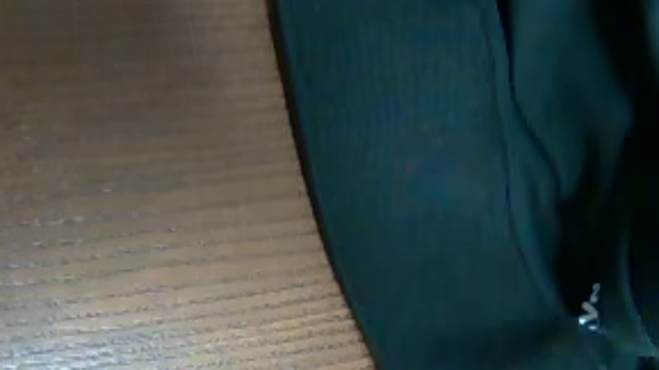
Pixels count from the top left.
Question: depth of pixel <222, 357>
Answer: 7.4 in

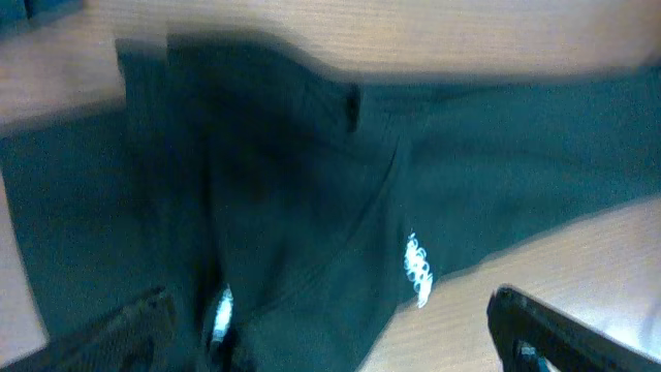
Question: depth of pixel <307, 323>
Answer: 8.4 in

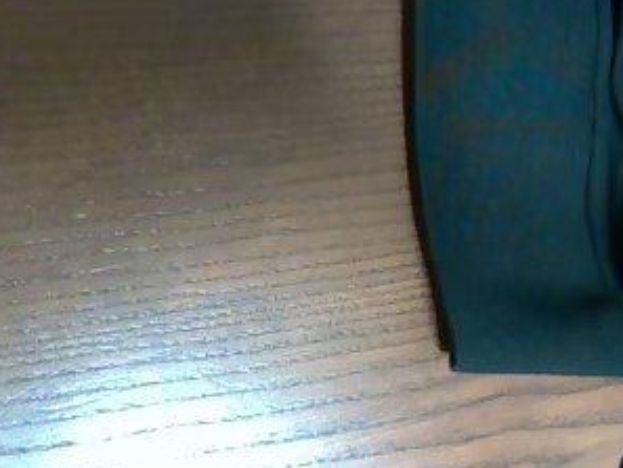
Question: depth of pixel <456, 139>
Answer: 7.8 in

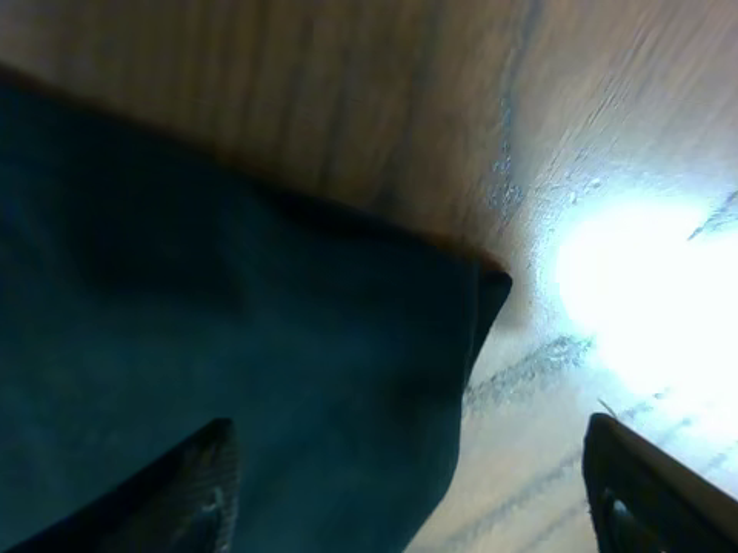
Question: depth of pixel <455, 194>
Answer: 4.0 in

